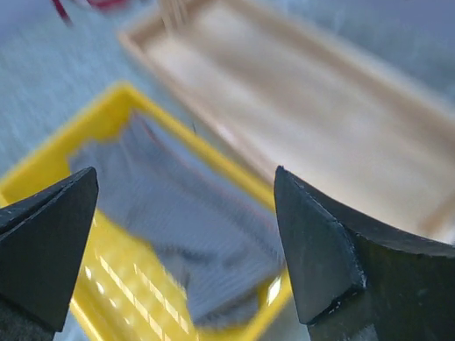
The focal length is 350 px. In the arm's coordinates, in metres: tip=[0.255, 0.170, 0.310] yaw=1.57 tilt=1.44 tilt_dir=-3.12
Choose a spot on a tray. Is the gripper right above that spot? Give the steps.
Tray: at (297, 100)
Where the gripper would land: (239, 280)
Error right in the picture ≈ 0.097 m
Error up in the picture ≈ 0.249 m
Picture right, in the arm's axes = (cos(yaw), sin(yaw)) = (cos(1.57), sin(1.57)) = (0.001, 1.000)
Picture up, in the arm's axes = (-sin(yaw), cos(yaw)) = (-1.000, 0.001)
Move = error right · picture right + error up · picture up = 0.097 · (0.001, 1.000) + 0.249 · (-1.000, 0.001) = (-0.249, 0.097) m
Target = tip + move = (0.255, 0.170) + (-0.249, 0.097) = (0.006, 0.267) m
Length of the move = √((-0.249)² + 0.097²) = 0.267 m
Lined up (within 0.02 m)? 0.267 ≥ 0.02, so no
